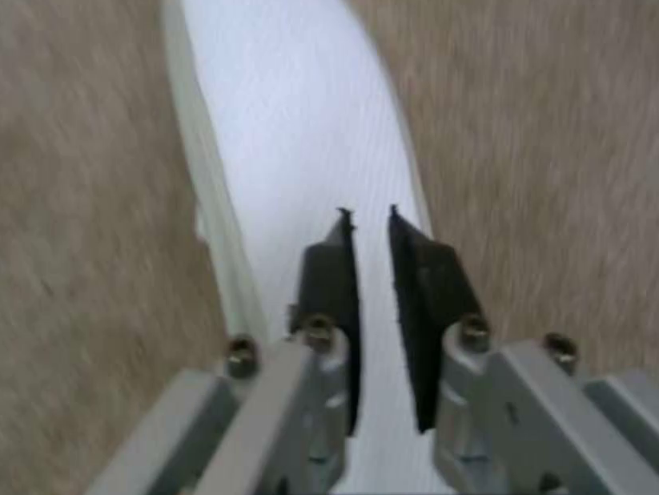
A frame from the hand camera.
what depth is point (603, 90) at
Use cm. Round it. About 24 centimeters
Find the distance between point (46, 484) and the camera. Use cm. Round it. About 15 centimeters
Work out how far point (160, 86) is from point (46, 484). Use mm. About 136 millimeters
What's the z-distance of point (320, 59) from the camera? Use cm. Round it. About 17 centimeters
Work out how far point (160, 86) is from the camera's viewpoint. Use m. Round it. About 0.20 meters
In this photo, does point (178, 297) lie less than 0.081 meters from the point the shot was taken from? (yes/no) No
